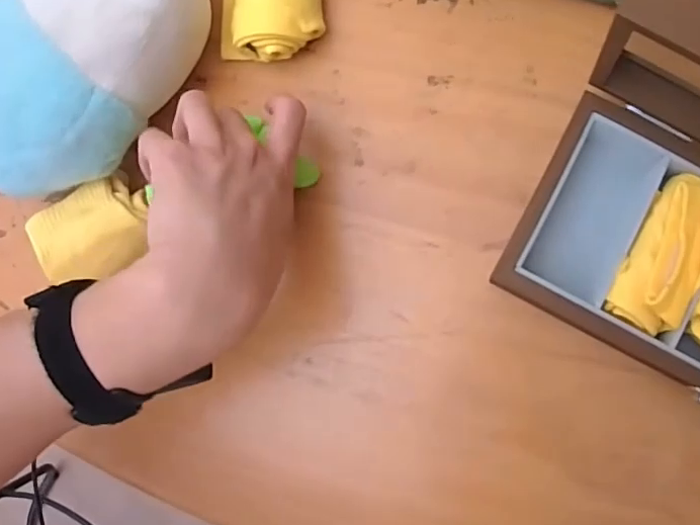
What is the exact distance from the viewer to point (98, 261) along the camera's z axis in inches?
14.98

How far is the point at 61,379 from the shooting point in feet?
0.854

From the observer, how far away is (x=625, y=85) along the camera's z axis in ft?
1.019

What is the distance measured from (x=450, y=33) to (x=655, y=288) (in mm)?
213

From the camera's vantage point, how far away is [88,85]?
0.336 m

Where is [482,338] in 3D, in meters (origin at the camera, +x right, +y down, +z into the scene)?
(0.080, 0.047, 0.371)

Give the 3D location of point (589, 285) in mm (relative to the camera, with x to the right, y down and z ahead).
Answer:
(145, 16, 359)

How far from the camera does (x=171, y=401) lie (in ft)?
1.352

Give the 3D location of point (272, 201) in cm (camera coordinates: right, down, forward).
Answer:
(-3.9, -3.0, 30.9)

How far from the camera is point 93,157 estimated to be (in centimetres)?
35.8

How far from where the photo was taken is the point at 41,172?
357 millimetres

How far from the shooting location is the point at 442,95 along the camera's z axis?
0.384 meters

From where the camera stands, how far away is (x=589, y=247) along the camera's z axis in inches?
13.97

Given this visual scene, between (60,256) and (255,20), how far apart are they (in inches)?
7.88

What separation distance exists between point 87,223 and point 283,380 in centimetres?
16.2
